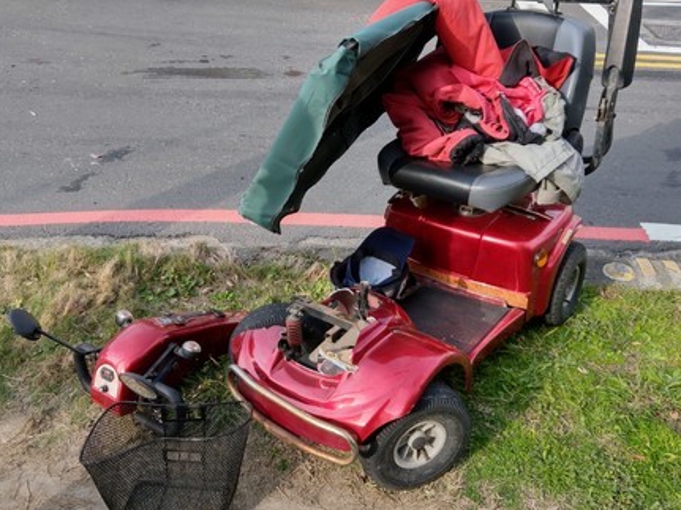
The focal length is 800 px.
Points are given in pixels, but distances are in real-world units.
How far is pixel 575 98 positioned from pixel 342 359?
1.91 metres

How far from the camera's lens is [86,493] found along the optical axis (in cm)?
304

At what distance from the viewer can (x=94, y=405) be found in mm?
3408

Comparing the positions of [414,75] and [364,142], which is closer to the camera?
[414,75]

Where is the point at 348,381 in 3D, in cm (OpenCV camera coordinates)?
(3, 45, 282)

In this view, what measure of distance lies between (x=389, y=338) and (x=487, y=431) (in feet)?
2.27

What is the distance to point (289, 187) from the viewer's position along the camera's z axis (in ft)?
9.43

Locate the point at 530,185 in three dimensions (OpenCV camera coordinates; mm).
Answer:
(815, -299, 3396)

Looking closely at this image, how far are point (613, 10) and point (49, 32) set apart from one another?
6.67 metres

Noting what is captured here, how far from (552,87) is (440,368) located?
164cm

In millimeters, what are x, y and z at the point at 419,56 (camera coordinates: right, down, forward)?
(368, -928, 3688)

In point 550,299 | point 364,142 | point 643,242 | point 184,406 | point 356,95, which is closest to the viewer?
point 184,406

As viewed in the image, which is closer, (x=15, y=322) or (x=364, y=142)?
(x=15, y=322)

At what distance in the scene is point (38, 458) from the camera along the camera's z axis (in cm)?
318

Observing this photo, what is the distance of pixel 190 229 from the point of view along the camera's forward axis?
4896 mm

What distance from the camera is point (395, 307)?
321cm

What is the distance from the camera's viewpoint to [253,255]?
15.1 feet

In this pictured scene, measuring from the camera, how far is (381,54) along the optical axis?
3039 millimetres

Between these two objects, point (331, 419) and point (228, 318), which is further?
point (228, 318)

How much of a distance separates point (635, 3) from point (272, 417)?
244 cm

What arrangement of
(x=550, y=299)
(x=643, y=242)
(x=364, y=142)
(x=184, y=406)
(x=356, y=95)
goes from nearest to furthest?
(x=184, y=406), (x=356, y=95), (x=550, y=299), (x=643, y=242), (x=364, y=142)

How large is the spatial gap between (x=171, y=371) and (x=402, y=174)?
130cm

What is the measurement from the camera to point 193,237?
4.78 m
